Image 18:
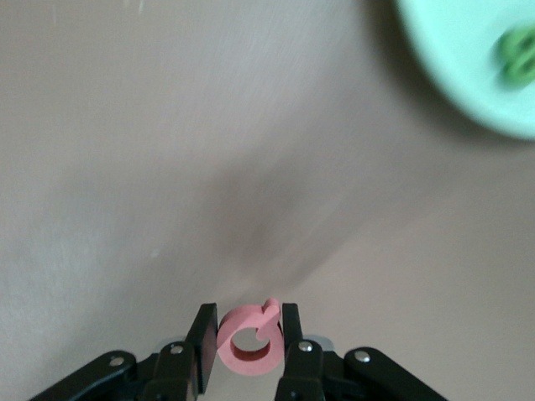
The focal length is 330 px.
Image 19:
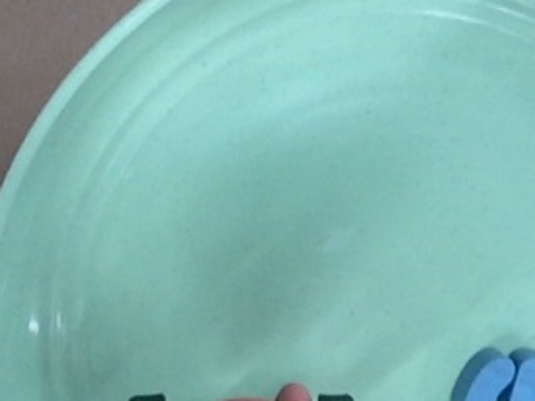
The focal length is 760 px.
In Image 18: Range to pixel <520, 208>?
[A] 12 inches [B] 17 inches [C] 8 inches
[C] 8 inches

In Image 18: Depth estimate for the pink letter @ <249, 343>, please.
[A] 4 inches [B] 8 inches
[B] 8 inches

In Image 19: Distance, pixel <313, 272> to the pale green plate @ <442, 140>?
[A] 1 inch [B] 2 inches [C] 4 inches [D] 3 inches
[B] 2 inches

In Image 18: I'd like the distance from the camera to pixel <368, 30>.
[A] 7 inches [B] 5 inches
[A] 7 inches

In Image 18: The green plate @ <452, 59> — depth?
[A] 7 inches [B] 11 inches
[A] 7 inches

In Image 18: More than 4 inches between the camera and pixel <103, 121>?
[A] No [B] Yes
[B] Yes

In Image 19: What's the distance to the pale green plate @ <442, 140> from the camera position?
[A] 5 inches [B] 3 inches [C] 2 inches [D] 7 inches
[D] 7 inches

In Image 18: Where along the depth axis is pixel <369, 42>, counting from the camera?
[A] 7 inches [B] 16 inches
[A] 7 inches

